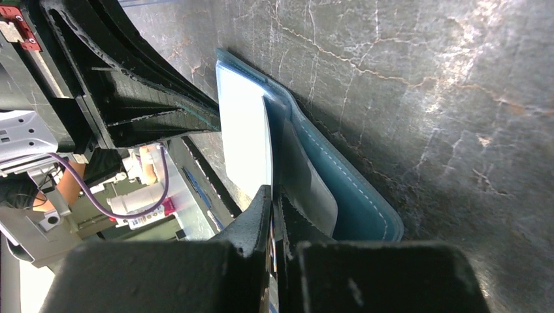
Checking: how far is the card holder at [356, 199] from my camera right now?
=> around 0.116 metres
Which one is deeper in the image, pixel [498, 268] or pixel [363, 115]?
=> pixel [363, 115]
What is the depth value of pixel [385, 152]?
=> around 0.102 metres
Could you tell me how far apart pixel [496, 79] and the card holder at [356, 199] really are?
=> around 0.064 metres
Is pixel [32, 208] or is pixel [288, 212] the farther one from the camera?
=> pixel [32, 208]
